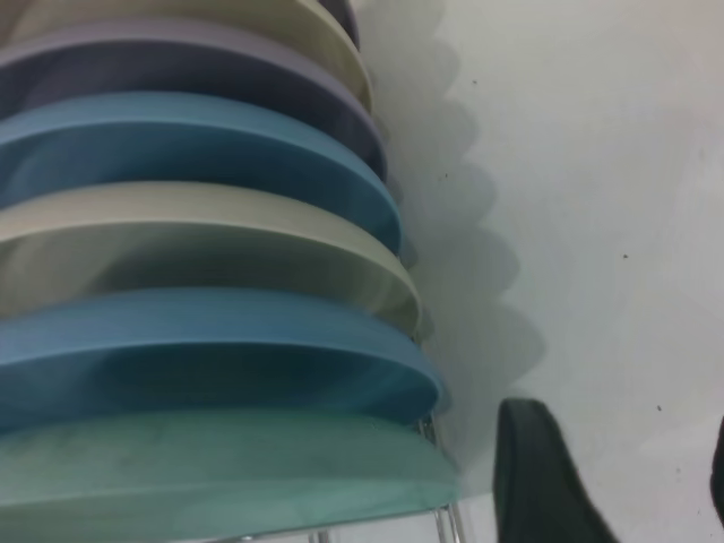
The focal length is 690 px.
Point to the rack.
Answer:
(448,527)

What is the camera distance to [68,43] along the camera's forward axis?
23.8cm

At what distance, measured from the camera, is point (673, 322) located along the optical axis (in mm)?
261

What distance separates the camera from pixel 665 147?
0.273 m

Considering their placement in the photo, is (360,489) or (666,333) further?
(666,333)

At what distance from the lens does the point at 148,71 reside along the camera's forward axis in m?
0.245

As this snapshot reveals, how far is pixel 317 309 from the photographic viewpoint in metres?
0.223

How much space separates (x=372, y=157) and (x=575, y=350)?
0.118 metres

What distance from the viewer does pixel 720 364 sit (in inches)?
9.76

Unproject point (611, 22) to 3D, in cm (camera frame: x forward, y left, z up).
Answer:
(29.8, -10.9, 11.0)

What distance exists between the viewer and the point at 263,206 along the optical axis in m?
0.226

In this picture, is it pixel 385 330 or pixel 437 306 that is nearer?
pixel 385 330

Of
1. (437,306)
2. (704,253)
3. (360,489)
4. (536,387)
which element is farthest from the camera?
(437,306)

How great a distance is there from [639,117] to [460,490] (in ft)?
0.581

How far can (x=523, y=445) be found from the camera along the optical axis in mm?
105

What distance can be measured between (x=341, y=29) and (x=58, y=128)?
0.455ft

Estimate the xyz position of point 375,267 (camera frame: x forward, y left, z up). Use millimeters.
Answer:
(253, -7, 4)

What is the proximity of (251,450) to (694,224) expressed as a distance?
0.184 m
